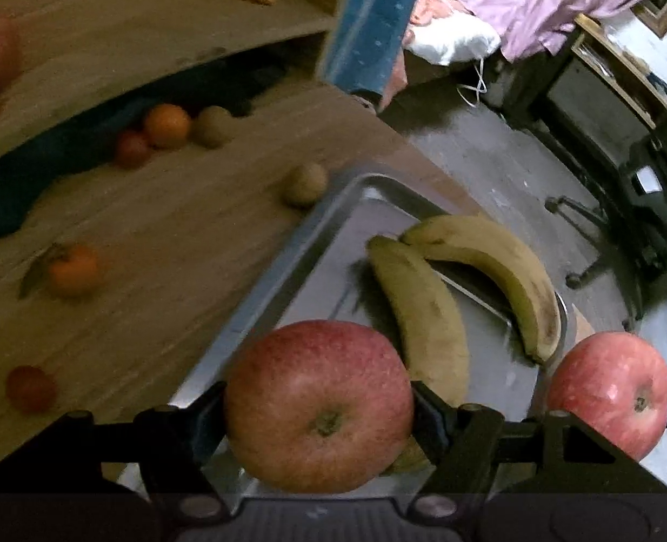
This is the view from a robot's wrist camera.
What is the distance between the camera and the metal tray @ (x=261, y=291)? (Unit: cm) Depth: 20.9 cm.
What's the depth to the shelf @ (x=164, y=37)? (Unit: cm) Roughly 22.0 cm.
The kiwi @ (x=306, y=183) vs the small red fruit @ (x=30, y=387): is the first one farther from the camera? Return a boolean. True
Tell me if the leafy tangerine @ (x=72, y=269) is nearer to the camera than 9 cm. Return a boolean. False
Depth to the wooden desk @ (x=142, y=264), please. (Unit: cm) It's roughly 21.3 cm from the lens.
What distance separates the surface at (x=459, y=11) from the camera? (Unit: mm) I'd say 1523 mm.
